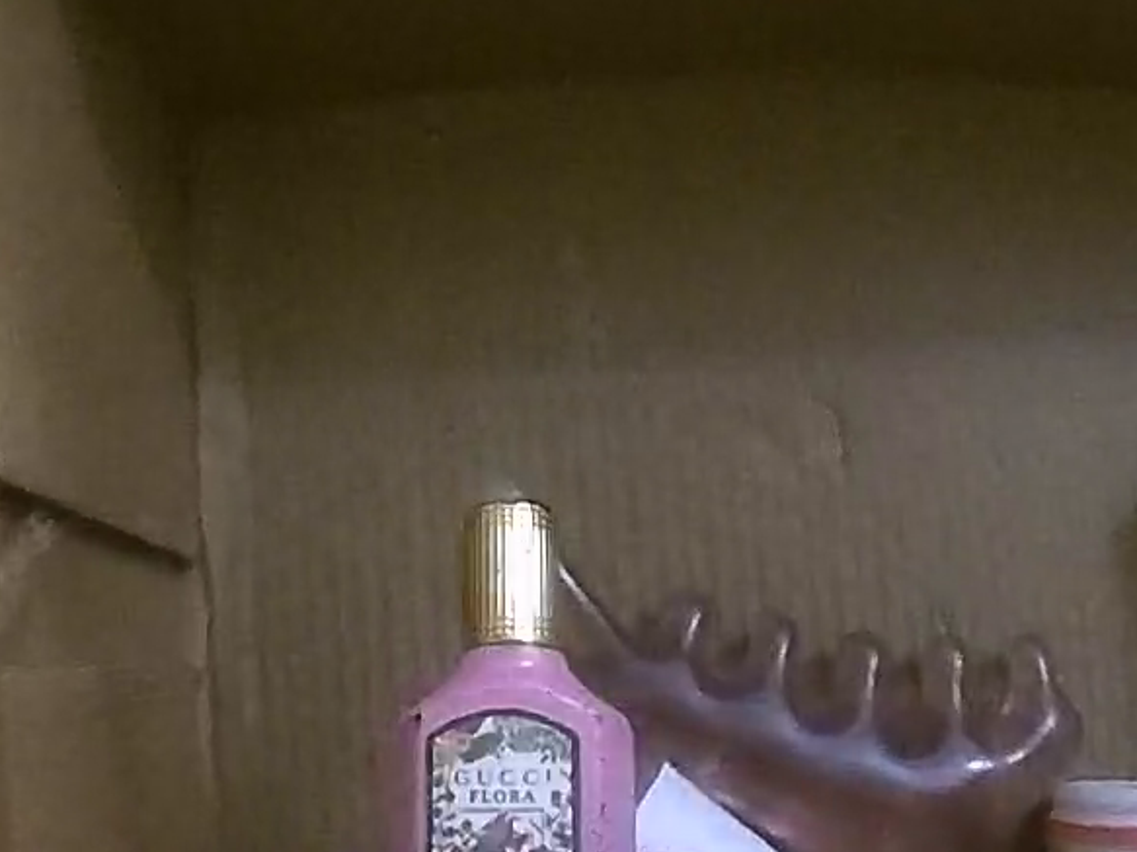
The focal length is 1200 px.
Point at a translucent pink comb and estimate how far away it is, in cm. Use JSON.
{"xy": [905, 778], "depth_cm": 18.2}
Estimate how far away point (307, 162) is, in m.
0.20
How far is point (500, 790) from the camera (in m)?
0.12
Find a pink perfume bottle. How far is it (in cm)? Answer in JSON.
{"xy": [515, 769], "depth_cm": 11.6}
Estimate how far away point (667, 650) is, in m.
0.19
